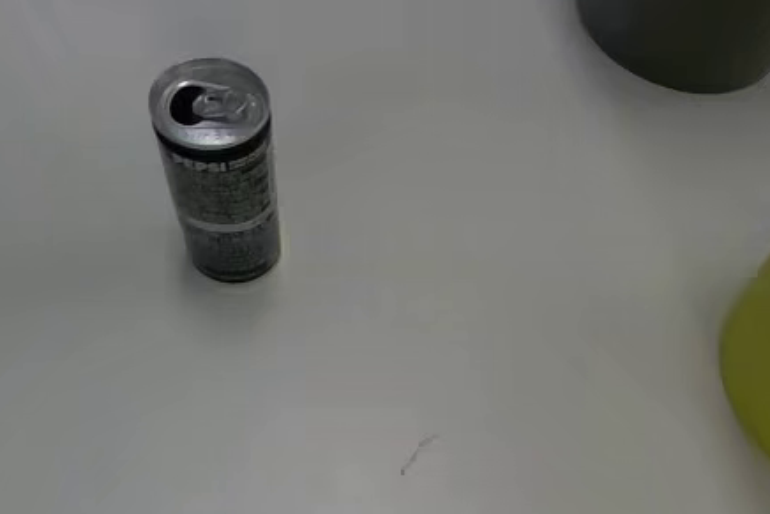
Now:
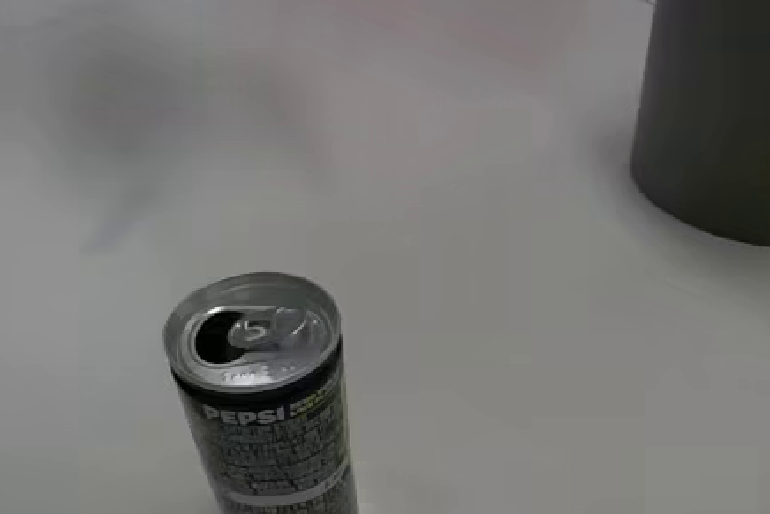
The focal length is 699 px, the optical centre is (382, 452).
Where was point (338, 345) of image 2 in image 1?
[267, 122]
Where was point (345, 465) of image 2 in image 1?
[269, 210]
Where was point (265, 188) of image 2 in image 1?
out of view
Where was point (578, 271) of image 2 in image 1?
[499, 80]
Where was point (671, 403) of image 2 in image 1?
[533, 205]
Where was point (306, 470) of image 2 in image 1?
[239, 209]
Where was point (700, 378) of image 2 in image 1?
[562, 189]
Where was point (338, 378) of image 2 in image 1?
[265, 147]
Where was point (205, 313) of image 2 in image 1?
[178, 84]
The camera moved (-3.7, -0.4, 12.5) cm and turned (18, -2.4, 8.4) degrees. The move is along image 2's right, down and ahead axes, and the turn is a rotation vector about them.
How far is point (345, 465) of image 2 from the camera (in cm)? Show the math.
Match in image 1: (269, 210)
Lens distortion: small
With the camera's turn undone = (269, 210) rotated by (-18, 2.4, -8.4) degrees = (287, 454)
Disparity in x = 287 − 345 = -58 px
Pixels from centre = 287 − 382 = -95 px
Depth = (focal length × move right − pixels from centre × move ahead) ÷ disparity = (699 × (-3.7) − (-95) × 12.5) ÷ (-58) = (-2586.3 − (-1187.5)) ÷ (-58) = -1398.8 ÷ (-58) = 24.1 cm
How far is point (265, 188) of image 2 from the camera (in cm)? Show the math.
Match in image 1: out of view, so can't triangulate
Depth ≈ 43.7 cm
